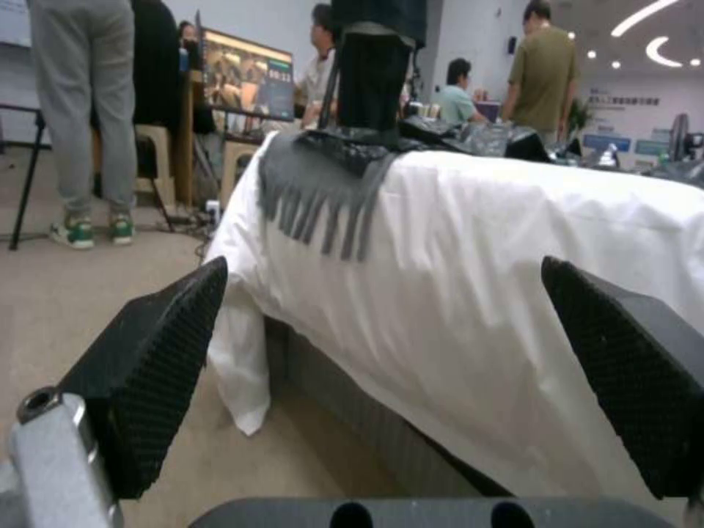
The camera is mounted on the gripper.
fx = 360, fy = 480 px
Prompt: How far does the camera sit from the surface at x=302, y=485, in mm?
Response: The surface at x=302, y=485 sits 760 mm from the camera.

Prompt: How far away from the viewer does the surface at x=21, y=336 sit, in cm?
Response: In camera coordinates, the surface at x=21, y=336 has a depth of 100.1 cm.

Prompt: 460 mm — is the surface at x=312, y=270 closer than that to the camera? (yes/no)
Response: No

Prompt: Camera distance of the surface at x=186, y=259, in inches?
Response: The surface at x=186, y=259 lies at roughly 66.5 in from the camera.

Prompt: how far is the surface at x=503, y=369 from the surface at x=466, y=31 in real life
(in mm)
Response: Measured point to point, the surface at x=466, y=31 and the surface at x=503, y=369 are 5197 mm apart.

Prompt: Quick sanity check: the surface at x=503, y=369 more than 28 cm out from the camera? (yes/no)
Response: Yes

